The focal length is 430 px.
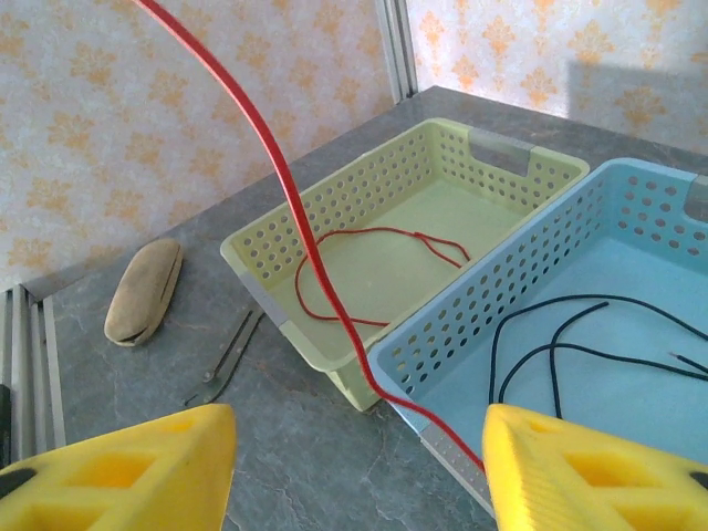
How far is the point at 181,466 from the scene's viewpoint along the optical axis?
6.8 centimetres

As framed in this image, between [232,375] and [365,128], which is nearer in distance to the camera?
[232,375]

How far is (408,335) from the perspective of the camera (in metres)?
0.299

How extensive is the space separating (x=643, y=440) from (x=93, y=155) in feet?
2.302

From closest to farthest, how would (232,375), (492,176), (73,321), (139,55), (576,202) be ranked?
(576,202)
(232,375)
(492,176)
(73,321)
(139,55)

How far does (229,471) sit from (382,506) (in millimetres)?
242

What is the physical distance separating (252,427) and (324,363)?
4.77 inches

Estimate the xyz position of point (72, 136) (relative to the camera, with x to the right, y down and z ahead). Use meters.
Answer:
(-0.389, -0.170, 0.582)

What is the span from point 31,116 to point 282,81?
1.158ft

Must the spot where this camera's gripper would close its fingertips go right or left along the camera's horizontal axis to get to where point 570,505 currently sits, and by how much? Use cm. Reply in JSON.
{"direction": "right", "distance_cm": 2.8}

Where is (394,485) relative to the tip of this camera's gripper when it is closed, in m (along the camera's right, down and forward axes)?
(0.025, 0.122, 0.210)

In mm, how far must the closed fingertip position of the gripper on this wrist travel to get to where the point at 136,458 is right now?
43

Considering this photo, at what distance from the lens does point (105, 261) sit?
681 mm

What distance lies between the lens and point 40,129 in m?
0.560

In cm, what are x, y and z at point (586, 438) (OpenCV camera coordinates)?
(3.9, 3.0, 7.3)

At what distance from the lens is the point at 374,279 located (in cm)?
45.2

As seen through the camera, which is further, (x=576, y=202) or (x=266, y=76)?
(x=266, y=76)

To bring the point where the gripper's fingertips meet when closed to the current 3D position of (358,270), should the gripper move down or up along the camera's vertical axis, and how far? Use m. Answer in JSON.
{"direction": "up", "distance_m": 0.026}

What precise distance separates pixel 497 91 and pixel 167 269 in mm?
548

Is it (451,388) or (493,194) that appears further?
(493,194)

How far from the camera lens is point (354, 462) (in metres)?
0.321

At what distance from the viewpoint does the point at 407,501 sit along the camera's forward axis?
11.53 inches

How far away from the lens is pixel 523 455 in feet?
0.240

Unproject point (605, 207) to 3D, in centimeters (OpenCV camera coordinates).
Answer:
(22.6, -5.0, 39.3)

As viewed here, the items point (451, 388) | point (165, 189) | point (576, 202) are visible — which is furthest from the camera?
point (165, 189)

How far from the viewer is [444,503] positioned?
0.286 m
